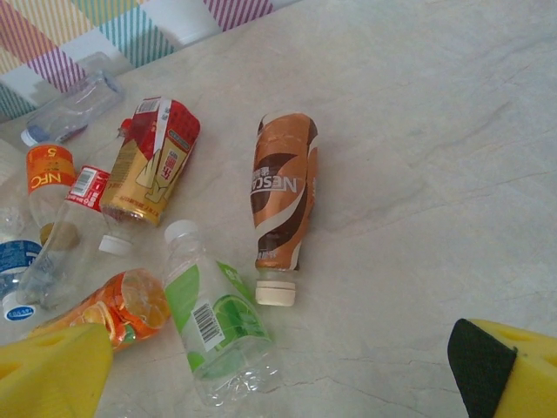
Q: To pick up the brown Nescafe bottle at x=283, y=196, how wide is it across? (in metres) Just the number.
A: 0.051
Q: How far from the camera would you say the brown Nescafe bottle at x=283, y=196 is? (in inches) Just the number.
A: 10.9
